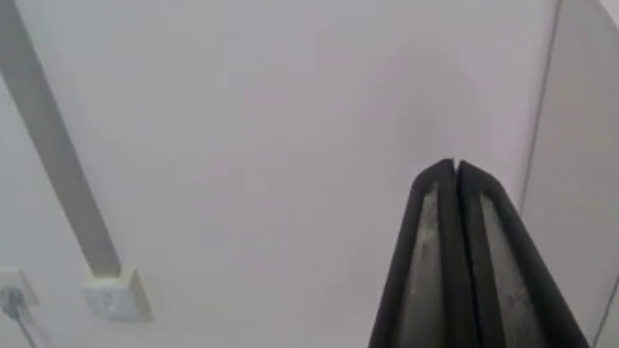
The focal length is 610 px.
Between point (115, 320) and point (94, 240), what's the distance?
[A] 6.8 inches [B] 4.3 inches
A
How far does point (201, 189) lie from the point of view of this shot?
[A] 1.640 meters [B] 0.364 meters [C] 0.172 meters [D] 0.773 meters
D
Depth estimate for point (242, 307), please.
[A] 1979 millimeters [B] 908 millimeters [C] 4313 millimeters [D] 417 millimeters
B
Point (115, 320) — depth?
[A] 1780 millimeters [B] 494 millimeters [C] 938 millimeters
C
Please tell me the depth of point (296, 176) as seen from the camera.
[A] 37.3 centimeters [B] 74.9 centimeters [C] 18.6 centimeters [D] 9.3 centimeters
B
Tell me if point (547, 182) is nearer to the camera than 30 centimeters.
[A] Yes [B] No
B
